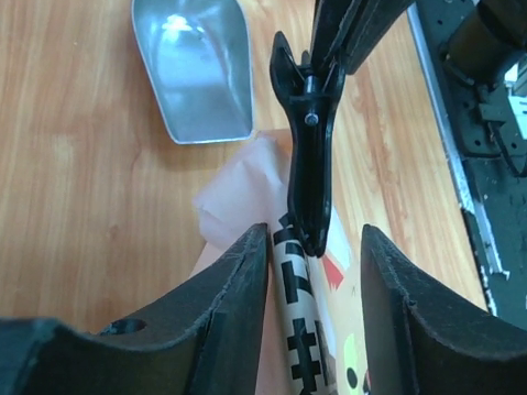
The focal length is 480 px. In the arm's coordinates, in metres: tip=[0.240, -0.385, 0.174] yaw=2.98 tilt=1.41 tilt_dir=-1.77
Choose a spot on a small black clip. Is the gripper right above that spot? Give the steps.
Small black clip: at (308, 91)
Where the gripper would land: (314, 235)
Gap right in the picture ≈ -0.008 m
Gap up in the picture ≈ 0.038 m
Picture right, in the arm's axes = (cos(yaw), sin(yaw)) = (cos(2.98), sin(2.98)) = (-0.987, 0.161)
Picture up, in the arm's axes = (-sin(yaw), cos(yaw)) = (-0.161, -0.987)
Move = gap right × picture right + gap up × picture up = -0.008 × (-0.987, 0.161) + 0.038 × (-0.161, -0.987) = (0.002, -0.039) m
Target = tip + move = (0.240, -0.385) + (0.002, -0.039) = (0.242, -0.424) m
Length of the move = √(0.002² + (-0.039)²) = 0.039 m
Lined up (within 0.02 m)? 0.039 ≥ 0.02, so no
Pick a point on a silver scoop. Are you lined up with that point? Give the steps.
Silver scoop: at (188, 18)
Where the gripper would land: (314, 235)
Gap right in the picture ≈ -0.064 m
Gap up in the picture ≈ 0.229 m
Picture right, in the arm's axes = (cos(yaw), sin(yaw)) = (cos(2.98), sin(2.98)) = (-0.987, 0.161)
Picture up, in the arm's axes = (-sin(yaw), cos(yaw)) = (-0.161, -0.987)
Move = gap right × picture right + gap up × picture up = -0.064 × (-0.987, 0.161) + 0.229 × (-0.161, -0.987) = (0.026, -0.236) m
Target = tip + move = (0.240, -0.385) + (0.026, -0.236) = (0.266, -0.621) m
Length of the move = √(0.026² + (-0.236)²) = 0.237 m
Lined up (within 0.02 m)? 0.237 ≥ 0.02, so no
